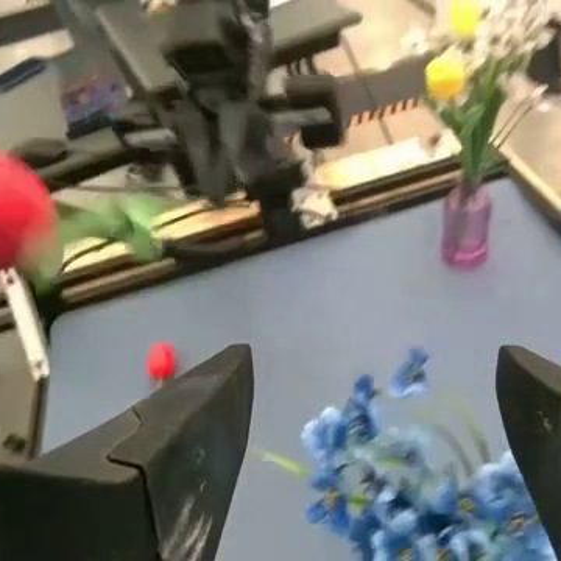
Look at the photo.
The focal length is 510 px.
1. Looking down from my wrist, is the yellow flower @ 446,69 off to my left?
No
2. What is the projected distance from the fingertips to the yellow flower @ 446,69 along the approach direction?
39.8 cm from the fingertips.
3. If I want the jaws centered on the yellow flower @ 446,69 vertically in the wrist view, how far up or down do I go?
You need 7.6 cm up.
